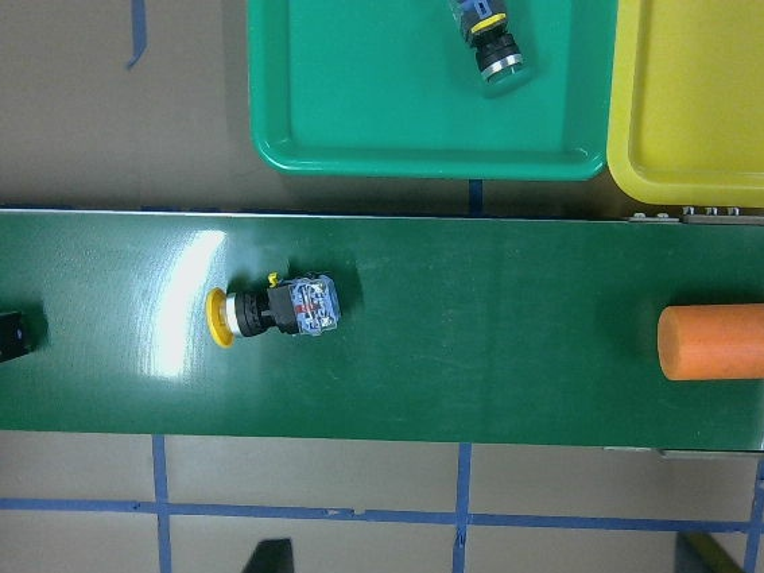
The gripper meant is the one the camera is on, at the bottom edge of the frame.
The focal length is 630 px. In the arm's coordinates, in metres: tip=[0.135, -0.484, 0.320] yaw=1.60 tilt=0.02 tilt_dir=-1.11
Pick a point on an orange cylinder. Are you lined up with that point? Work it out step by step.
Orange cylinder: at (752, 340)
Going straight down, the gripper lands at: (461, 363)
Offset right in the picture ≈ 0.175 m
Offset up in the picture ≈ 0.017 m
Picture right, in the arm's axes = (cos(yaw), sin(yaw)) = (cos(1.60), sin(1.60)) = (-0.029, 1.000)
Picture up, in the arm's axes = (-sin(yaw), cos(yaw)) = (-1.000, -0.029)
Move = offset right × picture right + offset up × picture up = 0.175 × (-0.029, 1.000) + 0.017 × (-1.000, -0.029) = (-0.022, 0.175) m
Goal = tip + move = (0.135, -0.484) + (-0.022, 0.175) = (0.113, -0.309) m
Distance to move = √((-0.022)² + 0.175²) = 0.176 m
Lined up (within 0.02 m)? 0.176 ≥ 0.02, so no
